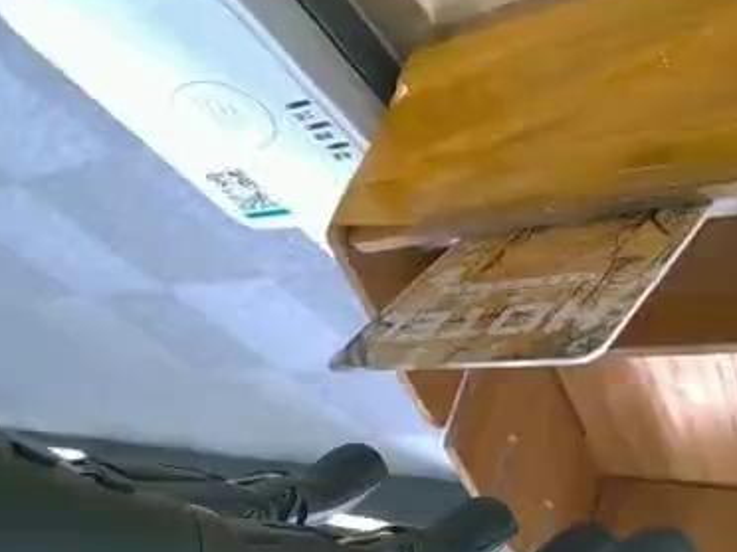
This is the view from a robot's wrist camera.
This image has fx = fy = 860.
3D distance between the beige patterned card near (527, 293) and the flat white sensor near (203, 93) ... 13.5cm.
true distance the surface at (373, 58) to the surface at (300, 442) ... 350.7cm.
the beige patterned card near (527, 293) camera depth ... 13.3cm.
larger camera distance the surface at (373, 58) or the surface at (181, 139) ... The surface at (181, 139).
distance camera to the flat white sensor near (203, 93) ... 23.8cm.
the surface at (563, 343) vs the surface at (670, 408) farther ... The surface at (670, 408).
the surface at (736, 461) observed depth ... 22.6cm.
